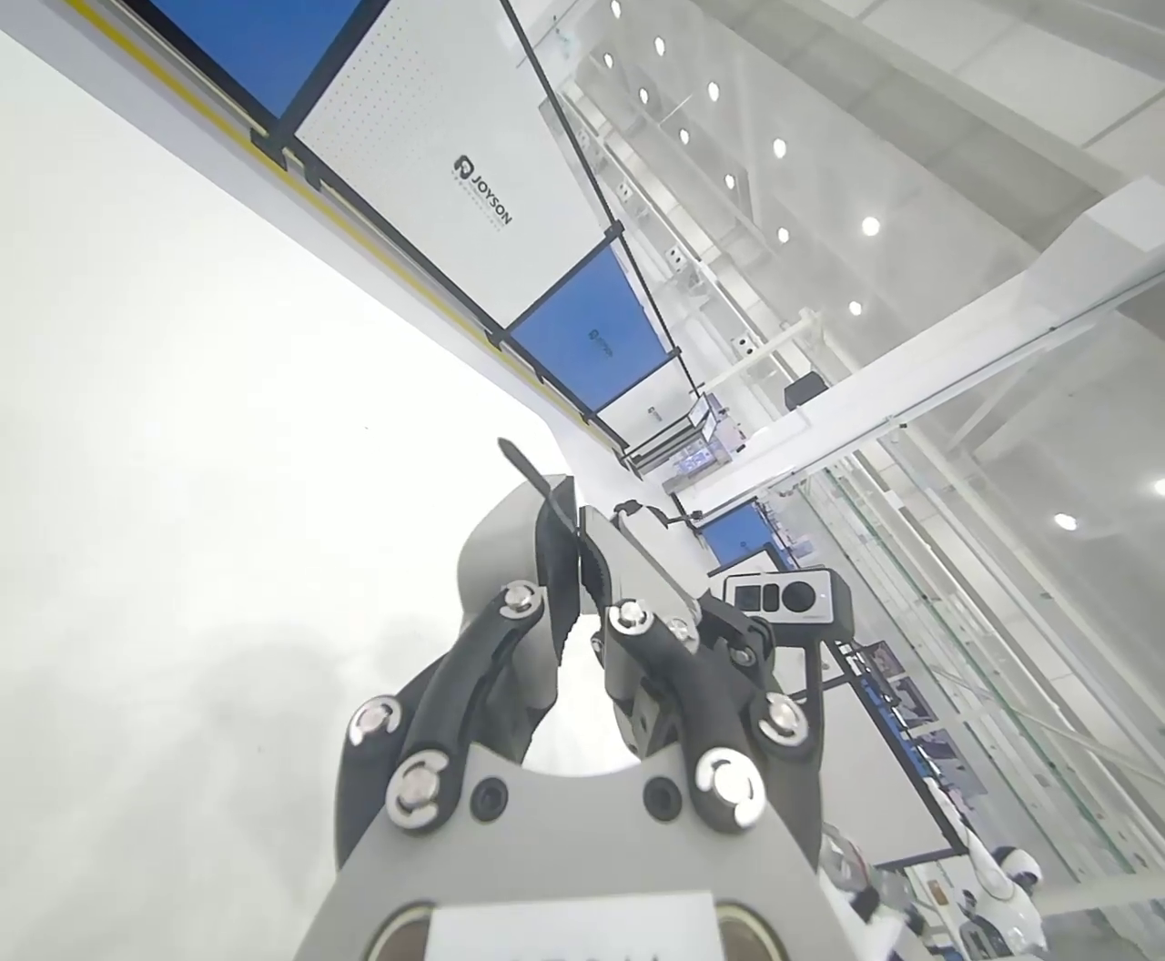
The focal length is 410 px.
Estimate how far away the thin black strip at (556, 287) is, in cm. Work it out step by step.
Actual size: about 87.5 cm
Endpoints: (511, 332), (621, 224)
Apparent size = sqrt((621 - 511)^2 + (332 - 224)^2) = 154 px
Depth = focal length * actual size / apparent size = 410 * 87.5 / 154 = 233.0 cm
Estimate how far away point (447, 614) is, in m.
0.31
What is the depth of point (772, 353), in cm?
481.8
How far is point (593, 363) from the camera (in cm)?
315.4
